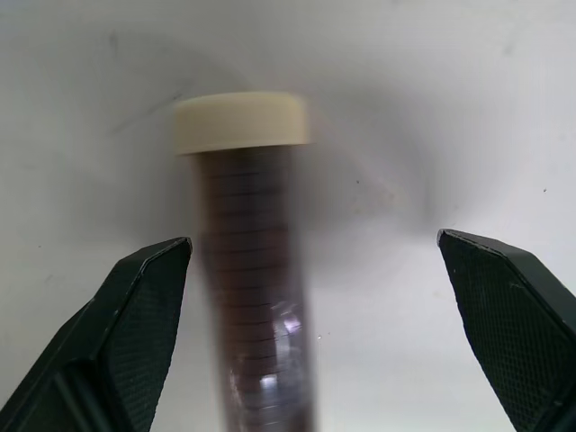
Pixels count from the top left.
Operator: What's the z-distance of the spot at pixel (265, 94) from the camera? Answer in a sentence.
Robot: In camera coordinates, the spot at pixel (265, 94) has a depth of 0.080 m.
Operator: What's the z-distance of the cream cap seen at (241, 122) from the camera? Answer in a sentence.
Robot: In camera coordinates, the cream cap seen at (241, 122) has a depth of 0.079 m.
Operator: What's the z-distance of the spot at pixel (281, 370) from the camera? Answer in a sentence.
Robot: In camera coordinates, the spot at pixel (281, 370) has a depth of 0.091 m.
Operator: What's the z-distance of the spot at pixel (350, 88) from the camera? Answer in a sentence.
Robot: In camera coordinates, the spot at pixel (350, 88) has a depth of 0.101 m.
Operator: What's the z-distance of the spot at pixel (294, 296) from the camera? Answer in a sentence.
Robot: In camera coordinates, the spot at pixel (294, 296) has a depth of 0.093 m.
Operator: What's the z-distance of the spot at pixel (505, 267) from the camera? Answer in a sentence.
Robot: In camera coordinates, the spot at pixel (505, 267) has a depth of 0.070 m.
